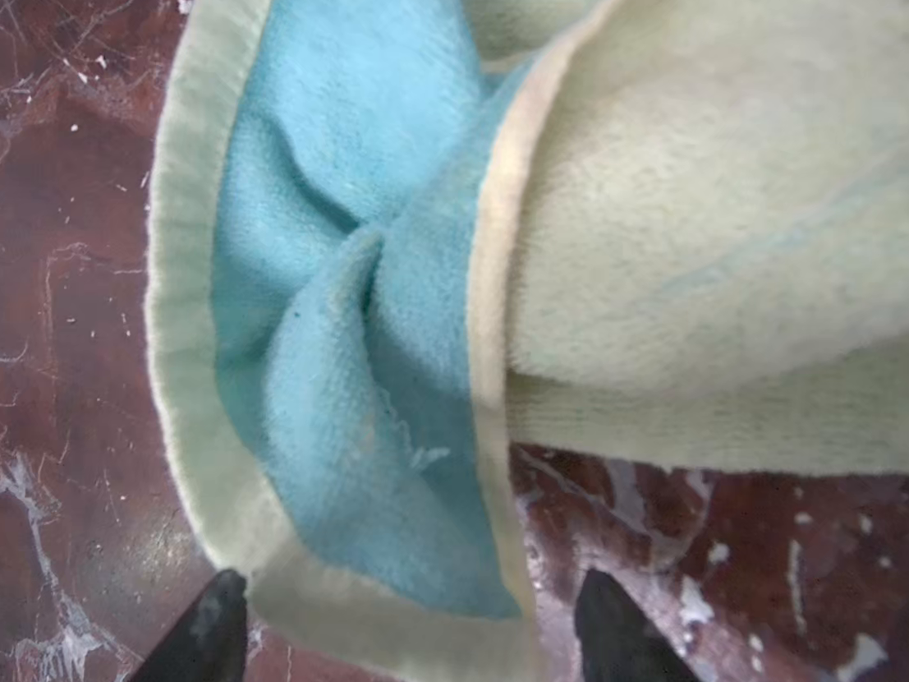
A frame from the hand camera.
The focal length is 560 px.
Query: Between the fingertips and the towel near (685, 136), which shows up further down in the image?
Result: the fingertips
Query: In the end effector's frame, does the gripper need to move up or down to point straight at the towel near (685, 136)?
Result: up
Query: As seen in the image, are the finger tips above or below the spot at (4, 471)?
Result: below
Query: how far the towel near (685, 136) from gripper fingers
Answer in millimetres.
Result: 82 mm
